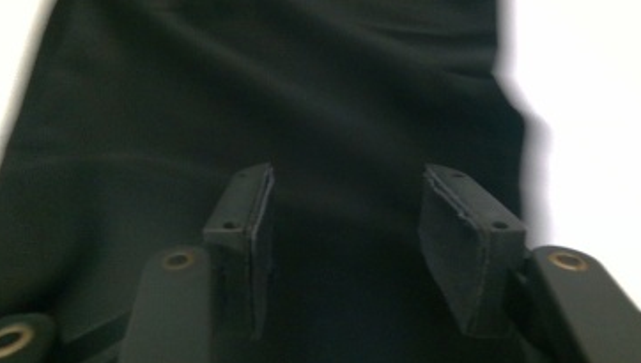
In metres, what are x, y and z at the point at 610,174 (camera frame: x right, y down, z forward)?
(0.110, -0.003, 0.148)

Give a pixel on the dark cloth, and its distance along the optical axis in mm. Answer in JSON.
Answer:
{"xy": [293, 71], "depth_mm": 164}

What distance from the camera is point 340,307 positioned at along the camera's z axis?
0.107m

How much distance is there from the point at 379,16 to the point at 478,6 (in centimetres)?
4.8

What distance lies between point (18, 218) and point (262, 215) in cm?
10.8

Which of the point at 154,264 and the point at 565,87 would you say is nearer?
the point at 154,264

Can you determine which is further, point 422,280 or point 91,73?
point 91,73

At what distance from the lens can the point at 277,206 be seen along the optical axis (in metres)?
0.128

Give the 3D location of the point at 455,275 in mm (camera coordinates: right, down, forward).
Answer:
(27, 19, 79)

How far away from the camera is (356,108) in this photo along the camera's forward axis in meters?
0.153

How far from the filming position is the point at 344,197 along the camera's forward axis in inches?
5.05

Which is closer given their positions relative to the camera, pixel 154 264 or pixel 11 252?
pixel 154 264

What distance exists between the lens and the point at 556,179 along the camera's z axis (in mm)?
143

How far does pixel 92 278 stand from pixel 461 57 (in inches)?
6.42

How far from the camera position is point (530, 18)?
0.180 metres

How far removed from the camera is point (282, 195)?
13.0 centimetres

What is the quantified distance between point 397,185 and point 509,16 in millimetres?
110

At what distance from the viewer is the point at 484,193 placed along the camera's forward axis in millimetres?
83
